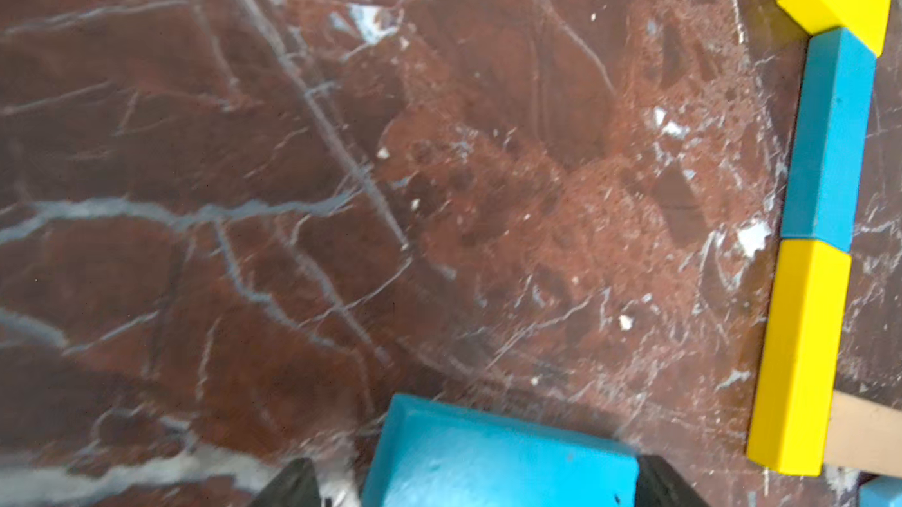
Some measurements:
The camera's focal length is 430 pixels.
- Moving forward 4cm along where it's aimed, does the hand stay short of the plain tan wooden block at <874, 433>? (Y/N)
= Y.
- my fingertips and the blue block at <475, 479>, less than 4cm apart? (Y/N)
= Y.
- With depth held fixed, what translation aligns the gripper with the teal block at <887, 495>? (Unit: centimetres)
= right 21.0 / down 12.1
- What's the distance from my viewpoint to the teal block at <887, 495>? (Unit: centimetres) Number only.
= 21.9
- what's the side-to-side gap from the fingers to the plain tan wooden block at <874, 433>
(Unit: centimetres)
= right 19.1
